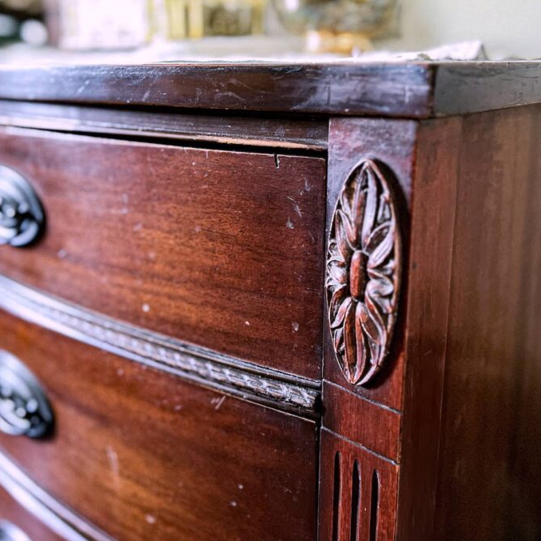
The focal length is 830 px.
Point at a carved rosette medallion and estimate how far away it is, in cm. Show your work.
Position in the image: (363, 271)
Endpoints: (359, 382), (368, 160)
Size in pixels = √((368 − 359)² + (382 − 160)²) = 222 px
Actual size ≈ 10.8 cm
Distance = focal length × actual size / size in pixels = 830 × 10.8 / 222 = 40.4 cm
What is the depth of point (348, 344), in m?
0.409
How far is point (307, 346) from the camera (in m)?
0.435
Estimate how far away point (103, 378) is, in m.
0.530
